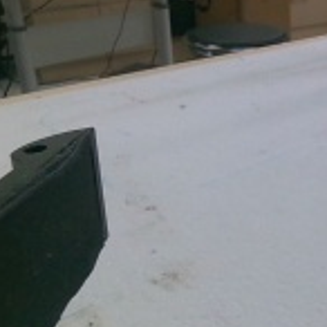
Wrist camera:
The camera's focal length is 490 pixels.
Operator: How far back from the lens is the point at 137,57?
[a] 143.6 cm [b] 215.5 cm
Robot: [b]
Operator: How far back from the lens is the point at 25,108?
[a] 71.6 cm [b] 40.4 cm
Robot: [b]
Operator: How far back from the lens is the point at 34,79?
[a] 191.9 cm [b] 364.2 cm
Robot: [a]
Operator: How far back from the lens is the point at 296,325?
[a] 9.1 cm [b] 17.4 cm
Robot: [b]
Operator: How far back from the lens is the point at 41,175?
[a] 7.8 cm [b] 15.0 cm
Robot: [a]
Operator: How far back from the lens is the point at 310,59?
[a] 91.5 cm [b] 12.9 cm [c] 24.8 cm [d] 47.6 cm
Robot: [d]
